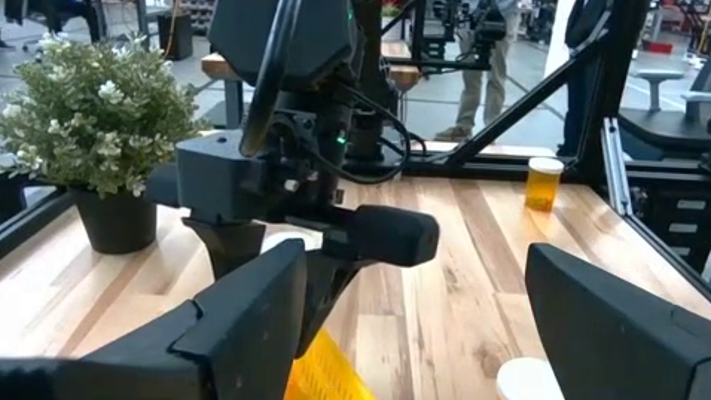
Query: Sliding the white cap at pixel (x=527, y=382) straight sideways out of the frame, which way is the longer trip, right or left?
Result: left
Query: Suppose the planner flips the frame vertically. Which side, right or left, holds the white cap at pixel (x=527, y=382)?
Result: right
